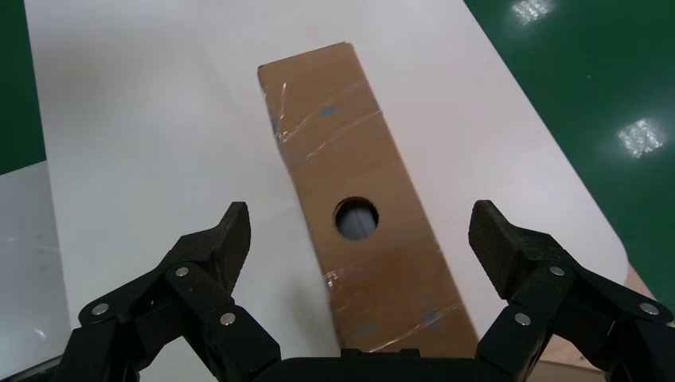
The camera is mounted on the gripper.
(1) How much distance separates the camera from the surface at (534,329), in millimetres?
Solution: 77
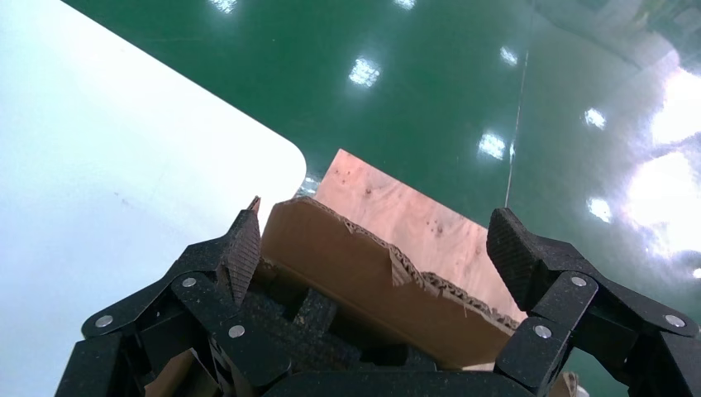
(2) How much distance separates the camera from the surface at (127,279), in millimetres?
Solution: 414
